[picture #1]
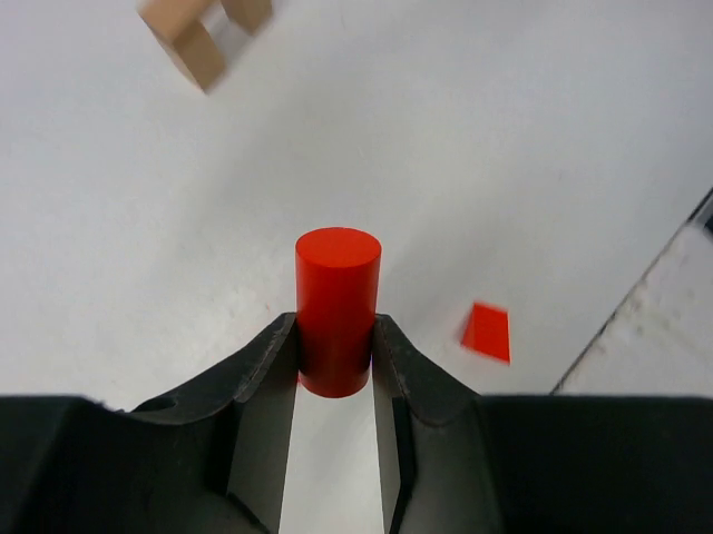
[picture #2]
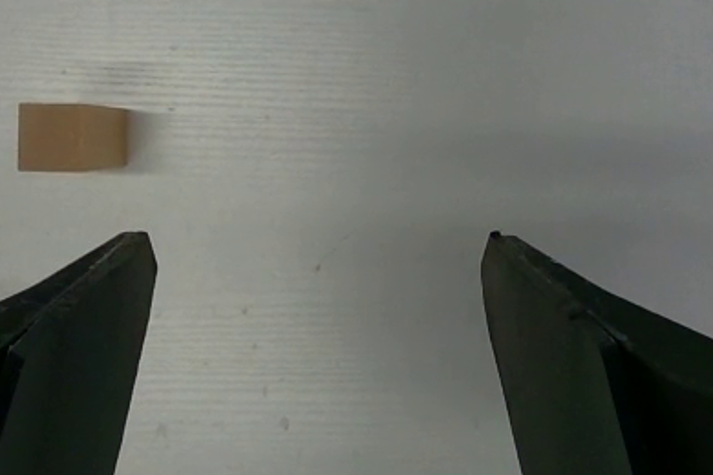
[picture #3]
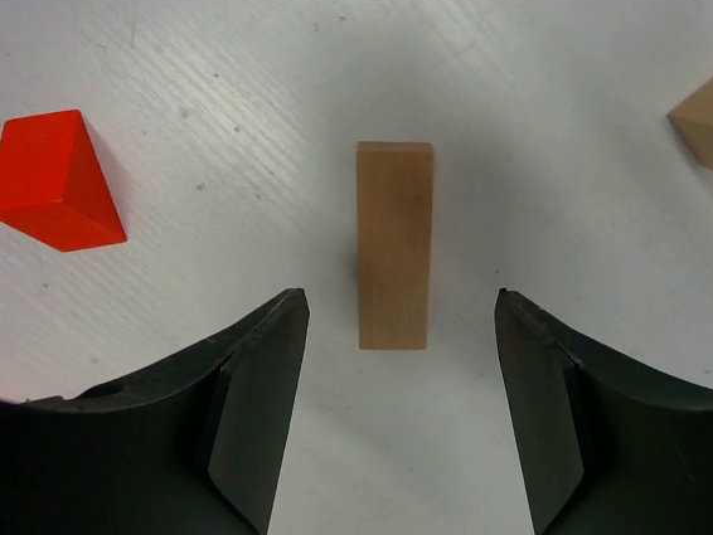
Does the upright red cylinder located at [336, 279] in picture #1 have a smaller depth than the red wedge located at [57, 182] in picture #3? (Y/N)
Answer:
Y
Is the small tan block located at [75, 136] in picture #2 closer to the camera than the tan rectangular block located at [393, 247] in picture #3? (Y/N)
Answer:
N
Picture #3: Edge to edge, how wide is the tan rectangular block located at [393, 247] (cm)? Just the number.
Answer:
2.5
